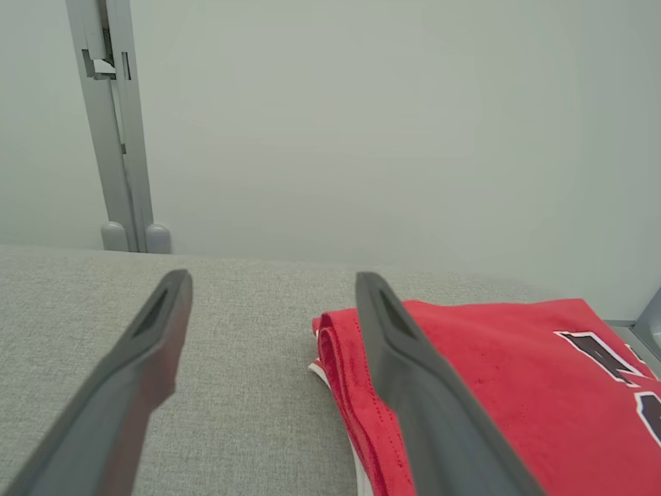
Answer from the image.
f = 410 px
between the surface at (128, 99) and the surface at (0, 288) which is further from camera surface at (128, 99)
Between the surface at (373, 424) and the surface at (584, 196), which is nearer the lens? surface at (373, 424)
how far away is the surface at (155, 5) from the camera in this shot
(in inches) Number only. 19.5
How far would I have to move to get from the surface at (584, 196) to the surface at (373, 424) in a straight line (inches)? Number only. 26.2
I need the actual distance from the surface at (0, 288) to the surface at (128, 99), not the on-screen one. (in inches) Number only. 13.9
